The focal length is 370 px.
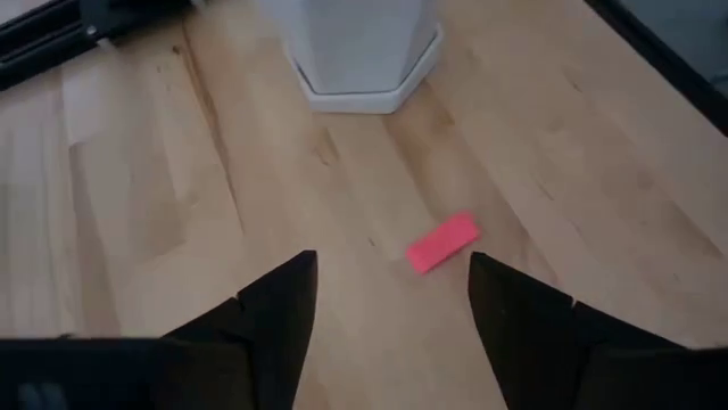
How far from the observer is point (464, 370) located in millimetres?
228

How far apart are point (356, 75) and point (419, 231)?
0.395 feet

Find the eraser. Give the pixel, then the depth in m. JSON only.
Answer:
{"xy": [443, 242], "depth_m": 0.255}

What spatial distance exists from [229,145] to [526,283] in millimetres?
291

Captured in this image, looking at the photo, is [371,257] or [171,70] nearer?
[371,257]

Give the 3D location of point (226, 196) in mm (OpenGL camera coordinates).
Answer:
(-114, 10, -300)

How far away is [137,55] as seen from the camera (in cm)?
37.8

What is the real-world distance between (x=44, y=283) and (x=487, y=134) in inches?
14.83

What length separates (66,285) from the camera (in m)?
0.295

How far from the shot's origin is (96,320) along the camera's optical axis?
0.280m

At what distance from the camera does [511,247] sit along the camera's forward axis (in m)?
0.250

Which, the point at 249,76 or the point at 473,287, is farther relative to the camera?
the point at 249,76

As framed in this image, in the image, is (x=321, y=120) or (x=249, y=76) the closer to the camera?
(x=321, y=120)

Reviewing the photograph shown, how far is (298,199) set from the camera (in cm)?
28.9

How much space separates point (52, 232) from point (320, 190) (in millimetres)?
241

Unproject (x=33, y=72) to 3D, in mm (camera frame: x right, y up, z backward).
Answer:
(-358, 146, -393)

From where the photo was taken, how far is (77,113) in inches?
14.31

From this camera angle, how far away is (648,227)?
0.240 metres
